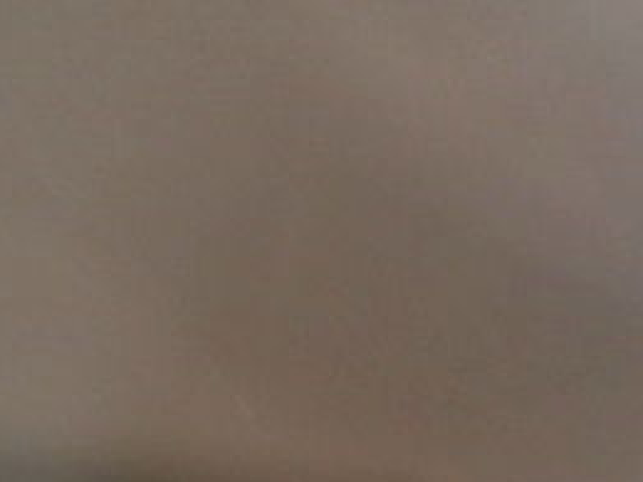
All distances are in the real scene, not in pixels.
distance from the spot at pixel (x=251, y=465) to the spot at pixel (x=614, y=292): 7.2 inches
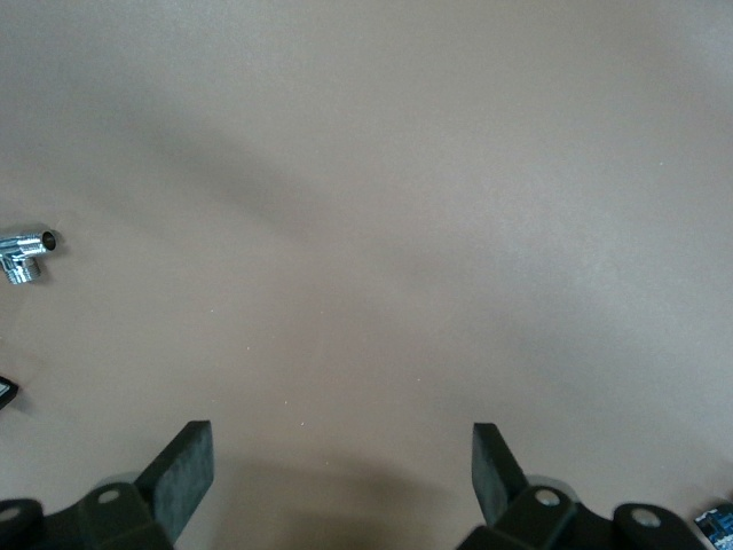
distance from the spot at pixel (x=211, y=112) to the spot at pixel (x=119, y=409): 10.4 inches
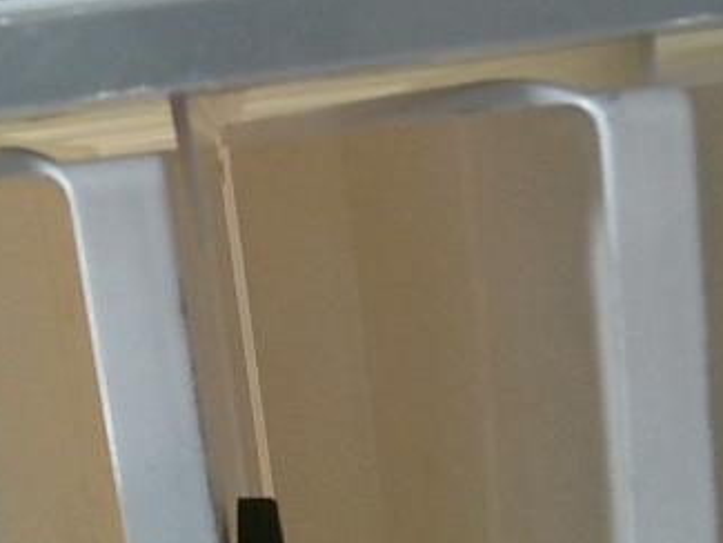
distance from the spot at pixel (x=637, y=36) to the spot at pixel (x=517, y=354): 2.3 inches
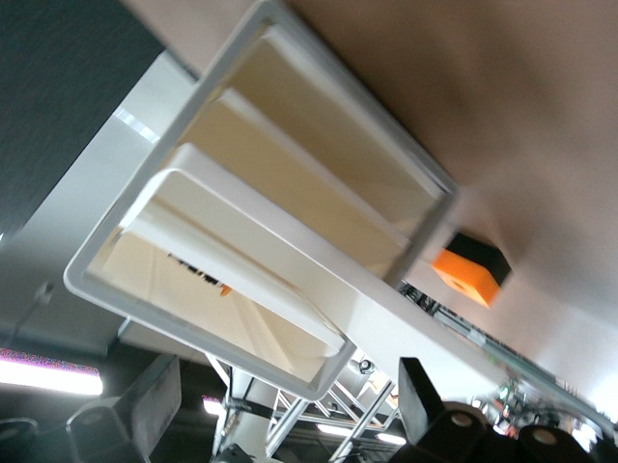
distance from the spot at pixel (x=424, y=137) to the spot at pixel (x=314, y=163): 4.5 inches
